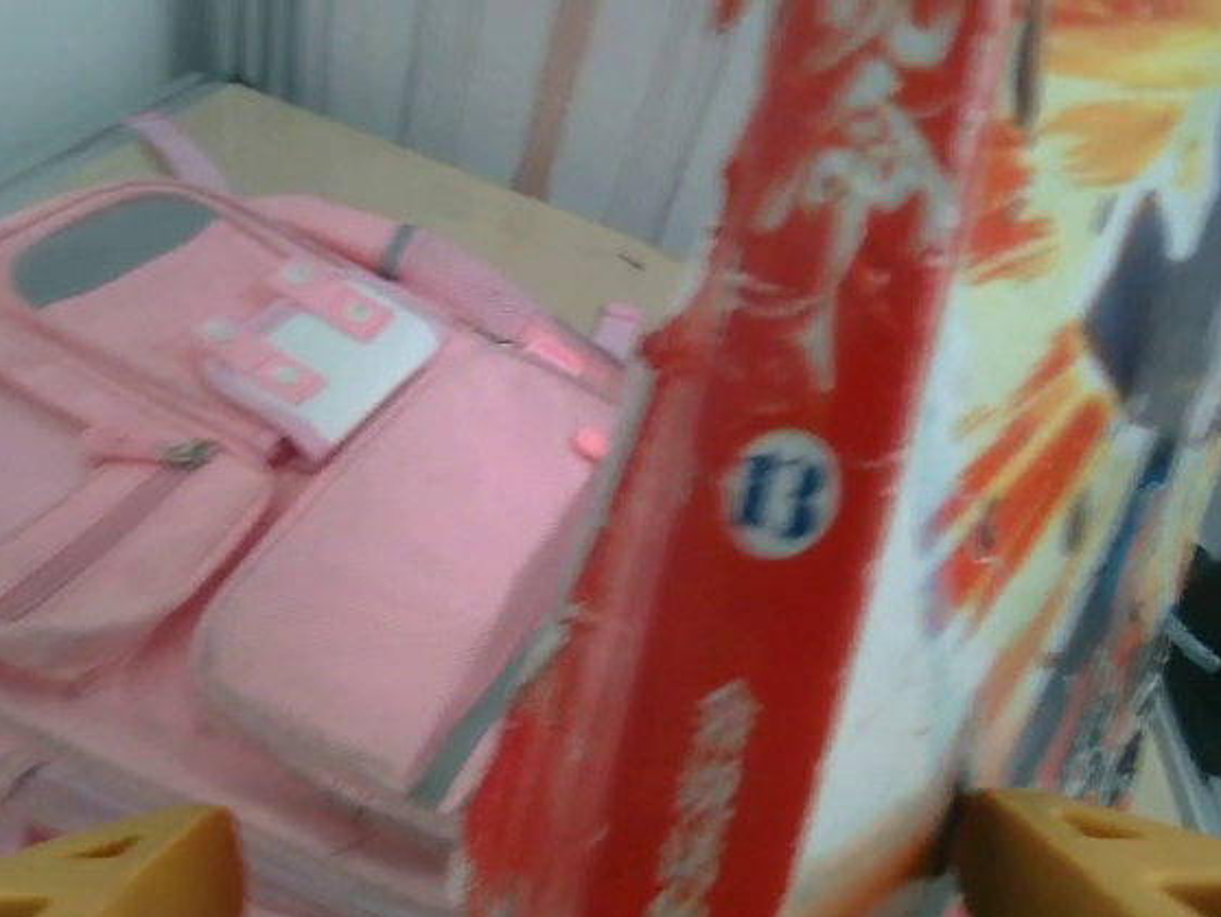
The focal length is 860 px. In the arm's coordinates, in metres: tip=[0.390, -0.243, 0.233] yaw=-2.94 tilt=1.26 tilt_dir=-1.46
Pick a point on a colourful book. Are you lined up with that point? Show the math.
Colourful book: pixel (878, 548)
Going straight down, the gripper lands at: (602, 843)
Offset right in the picture ≈ 0.010 m
Offset up in the picture ≈ 0.004 m
Picture right, in the arm's axes = (cos(yaw), sin(yaw)) = (cos(-2.94), sin(-2.94)) = (-0.980, -0.200)
Picture up, in the arm's axes = (-sin(yaw), cos(yaw)) = (0.200, -0.980)
Move = offset right × picture right + offset up × picture up = 0.010 × (-0.980, -0.200) + 0.004 × (0.200, -0.980) = (-0.009, -0.006) m
New position = tip + move = (0.390, -0.243) + (-0.009, -0.006) = (0.381, -0.249) m
Distance to move = √((-0.009)² + (-0.006)²) = 0.011 m
Lined up (within 0.02 m)? 0.011 < 0.02, so yes
